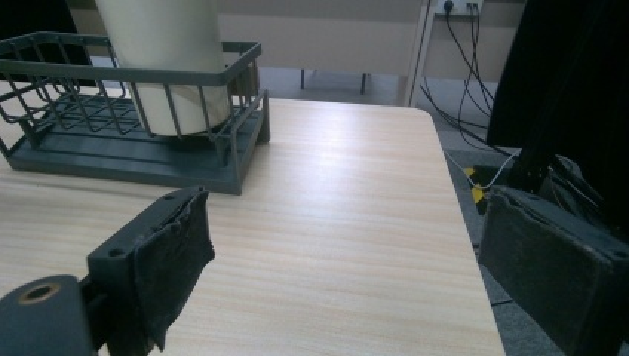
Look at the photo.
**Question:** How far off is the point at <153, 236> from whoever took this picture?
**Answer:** 6.8 centimetres

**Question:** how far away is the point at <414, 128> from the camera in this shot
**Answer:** 38.6 centimetres

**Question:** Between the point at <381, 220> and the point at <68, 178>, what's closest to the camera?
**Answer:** the point at <381, 220>

